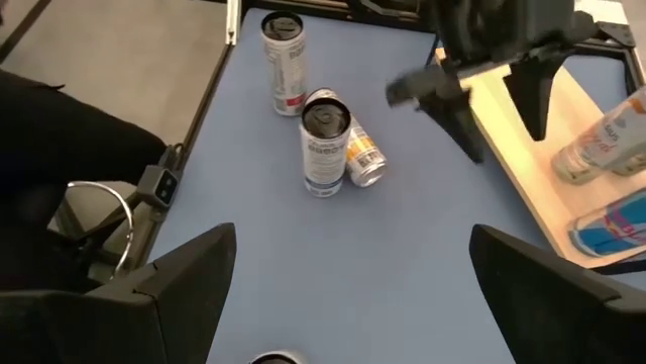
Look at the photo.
what is distance between the surface at (333, 179) and the surface at (575, 267)
Reply in plain English. -> Best guess: 35.6 cm.
Estimate the distance from the camera to the surface at (575, 267). Reply in plain English. -> About 7.6 cm.
What depth would a depth sensor at the camera report for the surface at (185, 53)? Reply in plain English. -> Its depth is about 172.2 cm.
